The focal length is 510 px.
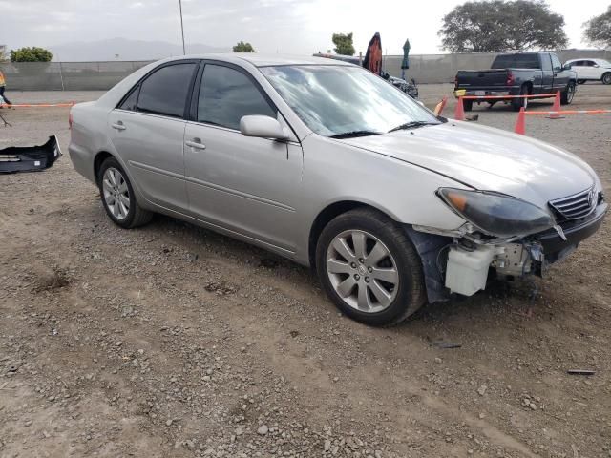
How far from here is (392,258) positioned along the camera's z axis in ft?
9.75

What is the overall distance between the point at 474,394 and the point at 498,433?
0.28 metres

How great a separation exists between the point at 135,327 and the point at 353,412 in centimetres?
158

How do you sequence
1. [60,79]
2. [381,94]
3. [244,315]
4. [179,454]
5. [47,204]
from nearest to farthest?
1. [179,454]
2. [244,315]
3. [381,94]
4. [47,204]
5. [60,79]

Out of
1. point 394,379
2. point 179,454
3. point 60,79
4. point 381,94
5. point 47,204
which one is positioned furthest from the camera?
point 60,79

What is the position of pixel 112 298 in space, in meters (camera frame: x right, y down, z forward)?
(-1.41, 0.51, 3.69)

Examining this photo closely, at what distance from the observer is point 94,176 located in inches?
204

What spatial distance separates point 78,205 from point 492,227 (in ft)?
16.0

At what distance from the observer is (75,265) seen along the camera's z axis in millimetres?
4266

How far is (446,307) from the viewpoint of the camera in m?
3.49

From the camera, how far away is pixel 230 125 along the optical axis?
3801mm

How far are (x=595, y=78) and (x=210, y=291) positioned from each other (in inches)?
1280

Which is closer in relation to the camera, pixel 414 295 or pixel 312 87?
pixel 414 295

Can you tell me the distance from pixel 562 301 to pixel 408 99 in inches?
83.3

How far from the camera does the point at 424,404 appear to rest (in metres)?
2.58

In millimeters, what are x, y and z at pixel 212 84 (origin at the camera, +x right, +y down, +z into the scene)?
(-747, -1161, 4059)

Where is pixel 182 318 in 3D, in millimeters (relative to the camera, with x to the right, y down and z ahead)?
(-828, 602, 3410)

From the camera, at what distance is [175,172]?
4199 mm

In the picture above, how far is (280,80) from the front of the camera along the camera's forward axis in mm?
3703

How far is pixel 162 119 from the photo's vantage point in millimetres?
4301

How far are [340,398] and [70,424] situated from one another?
4.35ft

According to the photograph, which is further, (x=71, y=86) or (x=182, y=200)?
(x=71, y=86)
